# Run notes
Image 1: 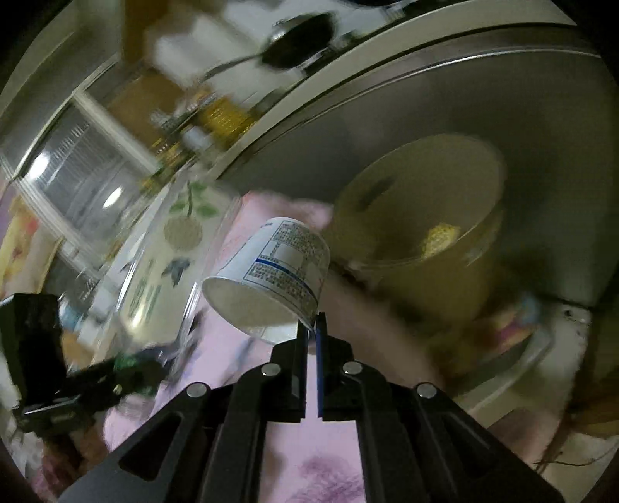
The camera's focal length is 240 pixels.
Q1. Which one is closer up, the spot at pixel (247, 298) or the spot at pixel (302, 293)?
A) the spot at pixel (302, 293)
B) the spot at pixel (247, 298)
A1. A

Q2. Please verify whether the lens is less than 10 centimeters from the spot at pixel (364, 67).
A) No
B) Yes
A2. A

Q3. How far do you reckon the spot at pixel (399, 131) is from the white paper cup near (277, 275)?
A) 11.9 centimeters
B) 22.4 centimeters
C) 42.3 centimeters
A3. C

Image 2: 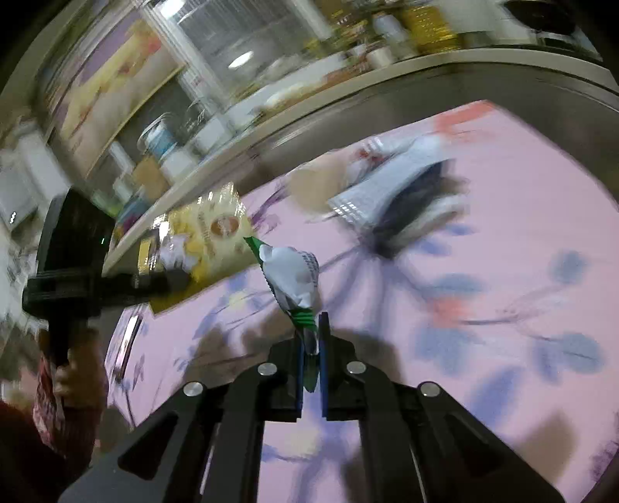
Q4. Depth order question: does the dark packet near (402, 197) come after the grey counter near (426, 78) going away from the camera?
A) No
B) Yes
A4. A

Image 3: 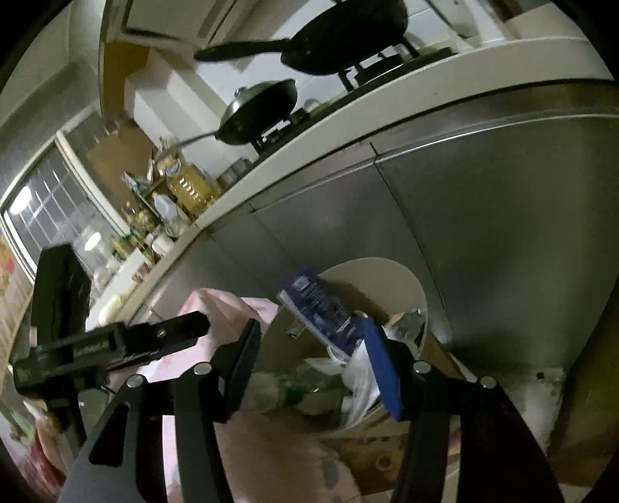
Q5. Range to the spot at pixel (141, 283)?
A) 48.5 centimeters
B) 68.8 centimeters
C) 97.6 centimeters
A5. B

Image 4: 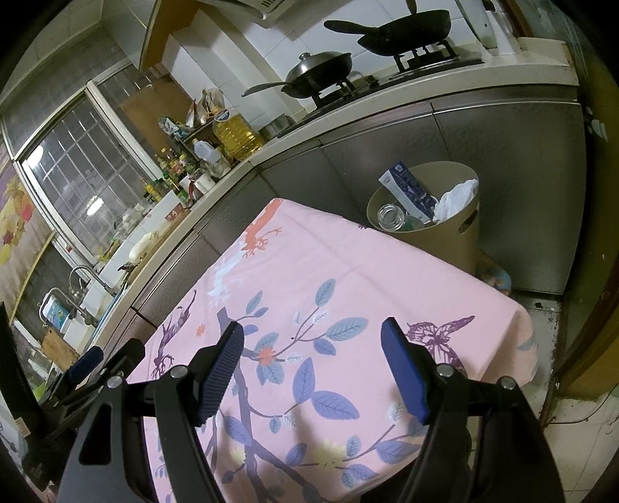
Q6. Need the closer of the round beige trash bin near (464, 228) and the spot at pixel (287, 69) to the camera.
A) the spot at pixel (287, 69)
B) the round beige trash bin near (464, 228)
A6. B

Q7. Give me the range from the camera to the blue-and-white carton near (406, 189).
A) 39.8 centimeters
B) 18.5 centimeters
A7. A

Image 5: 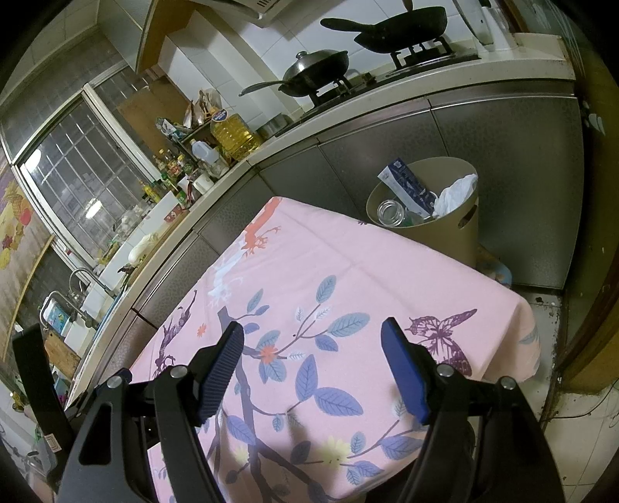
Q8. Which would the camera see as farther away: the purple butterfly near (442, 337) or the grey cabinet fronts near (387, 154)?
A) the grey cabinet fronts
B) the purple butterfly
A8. A

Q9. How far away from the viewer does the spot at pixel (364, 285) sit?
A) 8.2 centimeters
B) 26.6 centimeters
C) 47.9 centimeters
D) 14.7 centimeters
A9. B

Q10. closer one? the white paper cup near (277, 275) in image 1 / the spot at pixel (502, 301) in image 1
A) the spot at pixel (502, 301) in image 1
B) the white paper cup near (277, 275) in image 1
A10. B

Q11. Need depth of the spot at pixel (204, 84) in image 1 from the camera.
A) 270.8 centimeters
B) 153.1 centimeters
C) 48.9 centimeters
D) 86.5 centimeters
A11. D

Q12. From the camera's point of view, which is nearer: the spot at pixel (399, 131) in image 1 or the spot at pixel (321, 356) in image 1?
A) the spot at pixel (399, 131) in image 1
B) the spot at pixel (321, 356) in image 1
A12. B

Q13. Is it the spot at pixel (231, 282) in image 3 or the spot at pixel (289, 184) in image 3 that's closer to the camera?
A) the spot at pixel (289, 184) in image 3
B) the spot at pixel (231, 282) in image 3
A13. A

